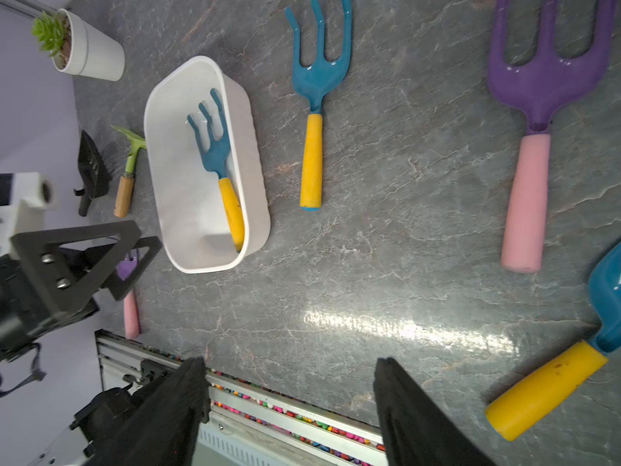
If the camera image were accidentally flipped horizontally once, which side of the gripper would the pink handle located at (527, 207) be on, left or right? left
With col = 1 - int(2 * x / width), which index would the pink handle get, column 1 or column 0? column 0
